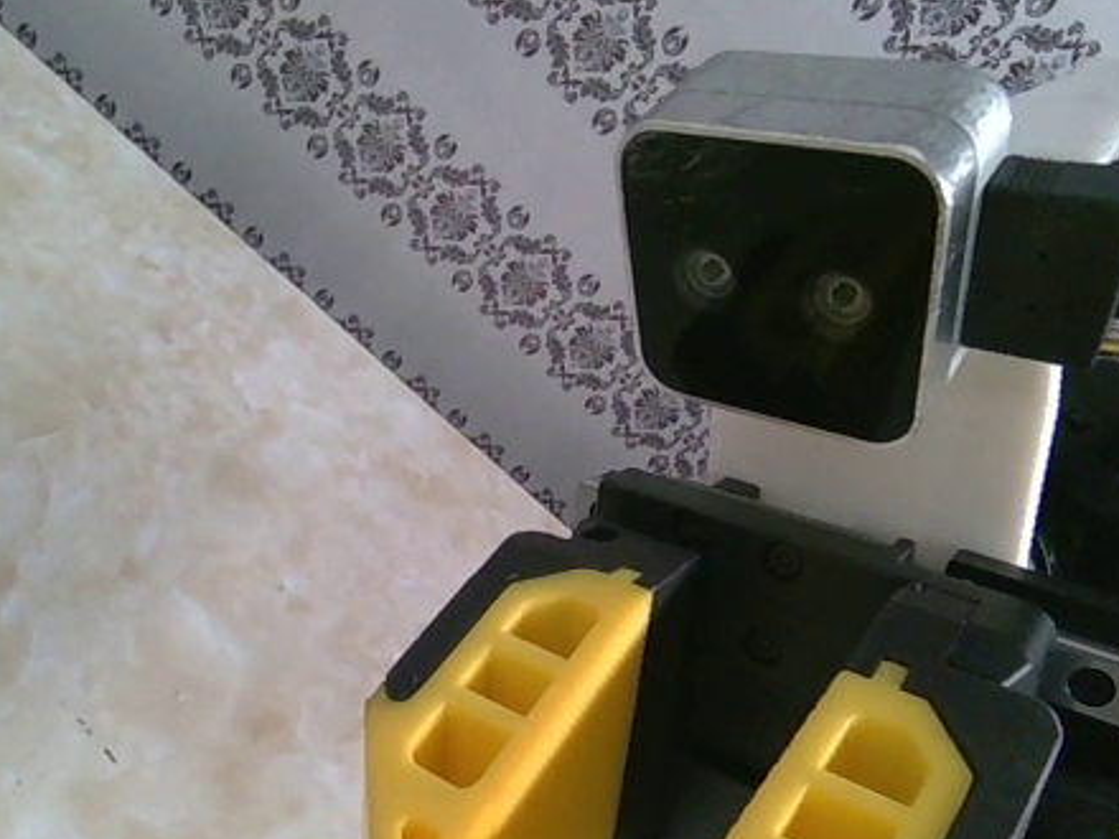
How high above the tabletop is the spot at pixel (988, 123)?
approx. 32.7 centimeters
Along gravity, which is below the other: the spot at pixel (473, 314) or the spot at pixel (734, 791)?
the spot at pixel (473, 314)
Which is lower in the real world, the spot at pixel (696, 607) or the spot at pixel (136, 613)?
the spot at pixel (136, 613)
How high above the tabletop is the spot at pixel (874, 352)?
approx. 30.1 centimeters
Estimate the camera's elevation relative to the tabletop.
approx. 33.0 centimeters
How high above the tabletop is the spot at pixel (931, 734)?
approx. 28.3 centimeters
